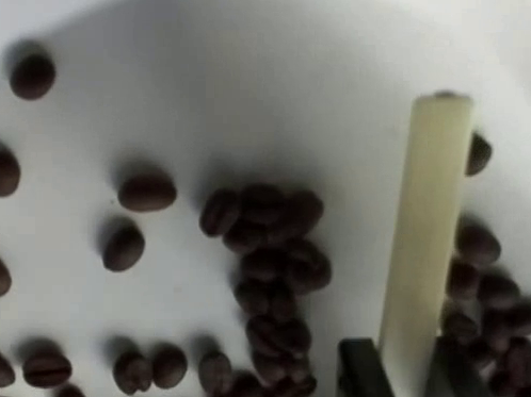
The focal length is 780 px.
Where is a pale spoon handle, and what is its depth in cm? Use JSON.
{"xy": [428, 219], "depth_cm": 14.8}
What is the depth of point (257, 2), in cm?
15.2
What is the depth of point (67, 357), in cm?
18.4
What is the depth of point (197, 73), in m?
0.158
